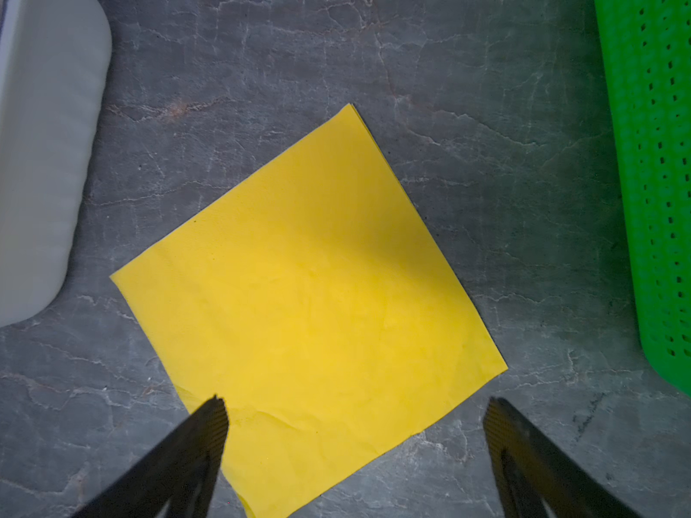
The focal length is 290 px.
Input: Find the difference in distance from the camera, the surface at 62,371 versus the surface at 207,446.
Output: Approximately 124 millimetres
Input: Find the difference in distance from the camera, the surface at 226,471 versus the surface at 664,341.
Output: Approximately 49 millimetres
Input: the depth at the surface at 438,116?
Output: Approximately 193 millimetres
Input: Tell me the distance from the viewpoint to the surface at 472,440.
Output: Approximately 198 millimetres
Input: How far does the surface at 532,341 lie from the point of view of this shot?
Output: Approximately 193 millimetres
Input: Estimate the true distance between the surface at 226,471 and the surface at 532,341.
Output: Approximately 225 millimetres
Input: What is the distance between the surface at 438,116 and the surface at 207,446, measured point to point?
Output: Approximately 205 millimetres
